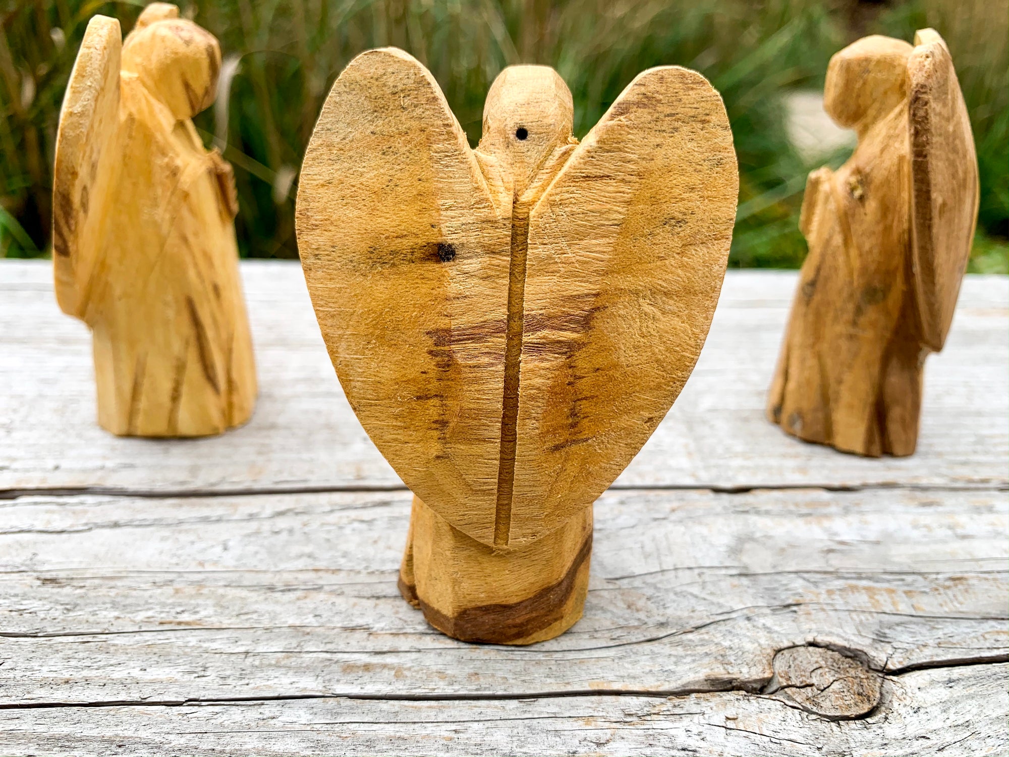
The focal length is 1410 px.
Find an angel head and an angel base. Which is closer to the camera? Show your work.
Angel head: pixel (526, 118), depth ≈ 22.5 cm
Angel base: pixel (496, 580), depth ≈ 24.8 cm
Comparison: 22.5 < 24.8
Closer to the camera: angel head
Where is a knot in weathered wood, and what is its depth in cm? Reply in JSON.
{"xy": [824, 682], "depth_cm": 25.2}
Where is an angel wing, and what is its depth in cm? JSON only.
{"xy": [409, 279], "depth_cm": 22.1}
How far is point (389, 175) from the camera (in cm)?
21.9
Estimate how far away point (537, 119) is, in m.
0.23
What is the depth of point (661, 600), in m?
0.27
